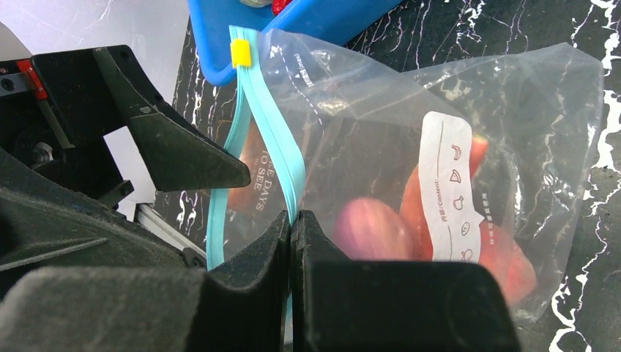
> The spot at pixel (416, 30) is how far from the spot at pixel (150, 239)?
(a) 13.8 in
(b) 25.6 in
a
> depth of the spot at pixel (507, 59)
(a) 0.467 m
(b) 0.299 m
b
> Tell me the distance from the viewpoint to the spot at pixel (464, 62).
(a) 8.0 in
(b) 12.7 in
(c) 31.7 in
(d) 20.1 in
b
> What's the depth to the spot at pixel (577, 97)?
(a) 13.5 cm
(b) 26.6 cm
b
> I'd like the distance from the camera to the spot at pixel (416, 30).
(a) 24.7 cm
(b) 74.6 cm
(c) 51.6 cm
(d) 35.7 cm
d
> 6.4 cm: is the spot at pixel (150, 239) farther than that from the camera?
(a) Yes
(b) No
a
